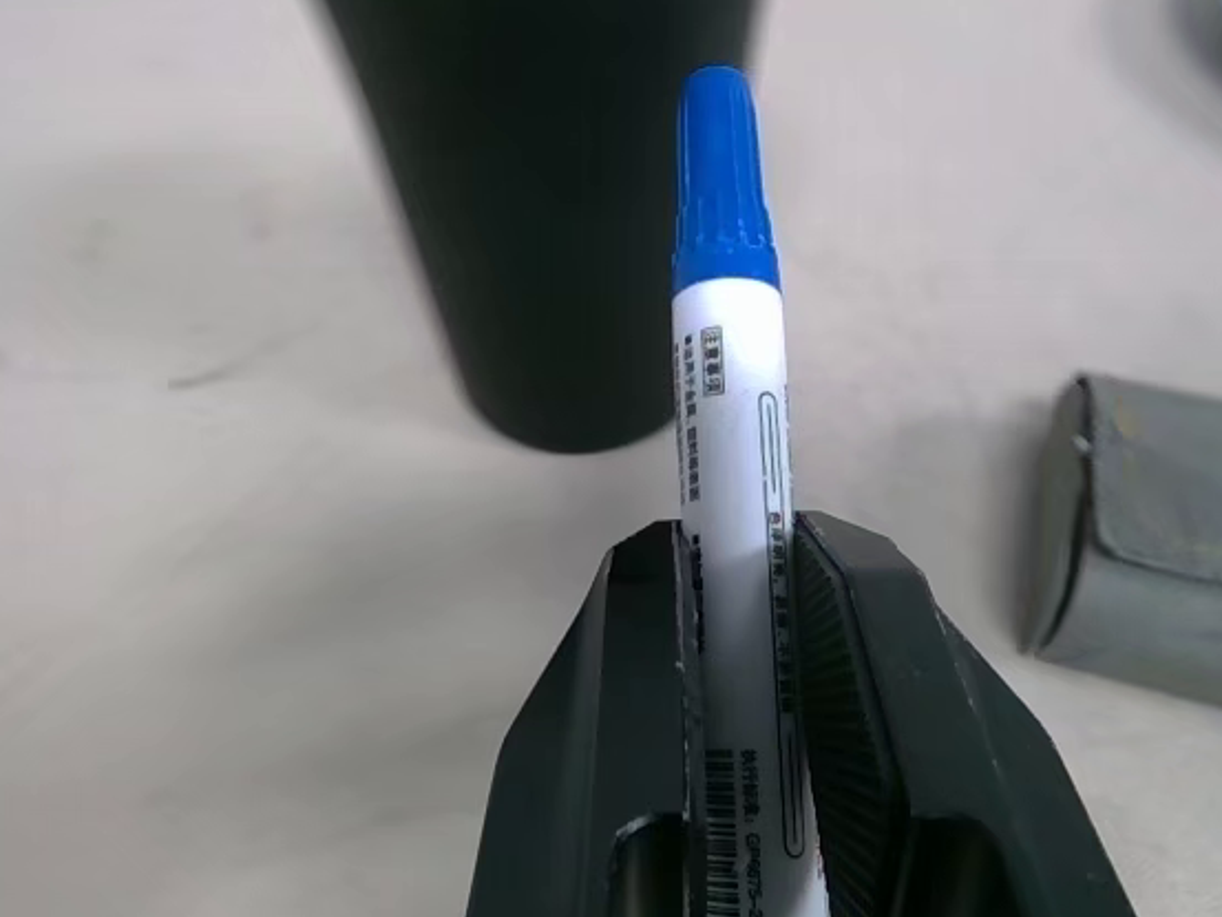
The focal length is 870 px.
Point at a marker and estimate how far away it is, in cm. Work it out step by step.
Location: (730, 535)
Endpoints: (678, 539), (791, 530)
Apparent size = √((791 - 678)² + (539 - 530)²) = 113 px
Physical size ≈ 1.2 cm
Distance = focal length · physical size / apparent size = 870 · 1.2 / 113 = 9.2 cm
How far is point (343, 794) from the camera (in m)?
0.140
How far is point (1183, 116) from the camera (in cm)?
26.7
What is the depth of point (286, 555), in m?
0.170
